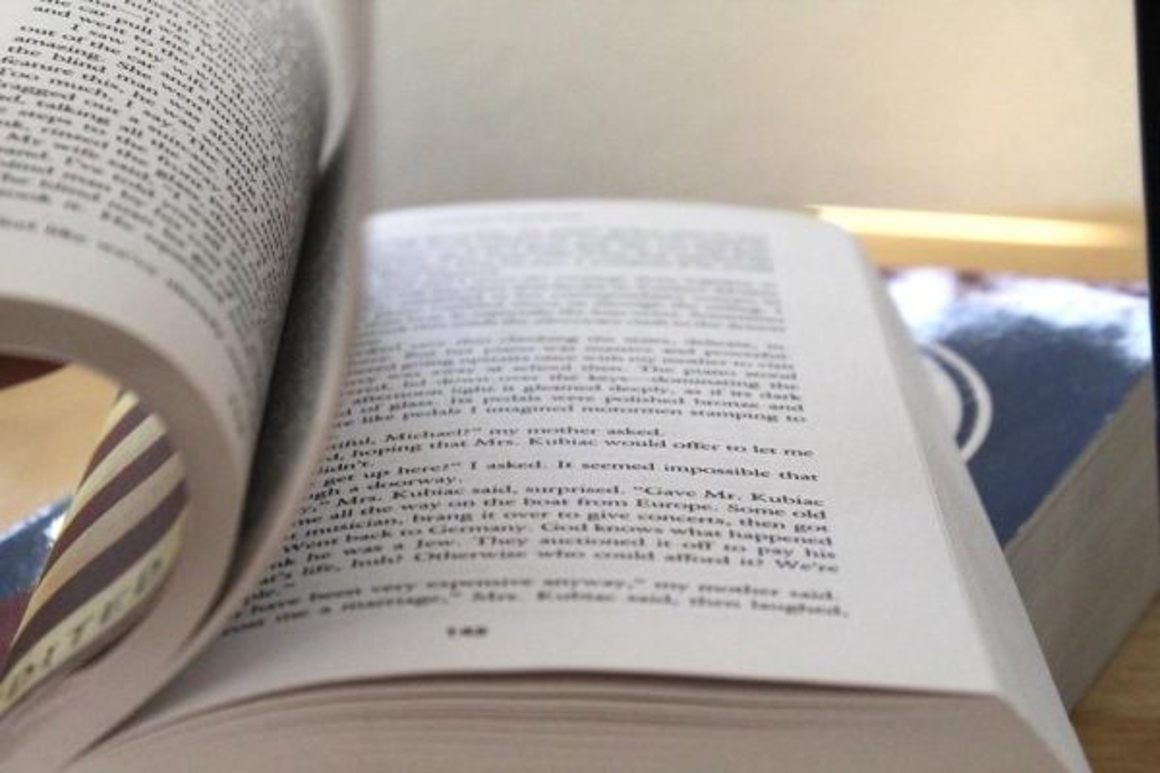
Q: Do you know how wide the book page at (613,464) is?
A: 4.6 inches.
